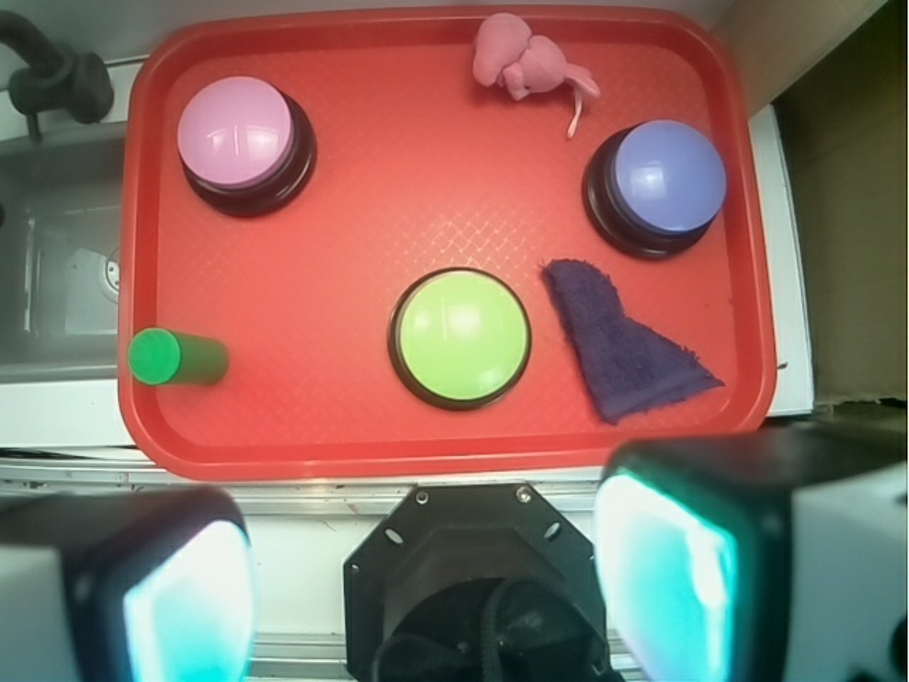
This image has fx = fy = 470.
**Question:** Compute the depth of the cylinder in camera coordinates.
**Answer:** 228 millimeters

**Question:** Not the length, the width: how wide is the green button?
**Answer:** 79 millimeters

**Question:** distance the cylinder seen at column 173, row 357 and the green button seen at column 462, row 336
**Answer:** 148 millimeters

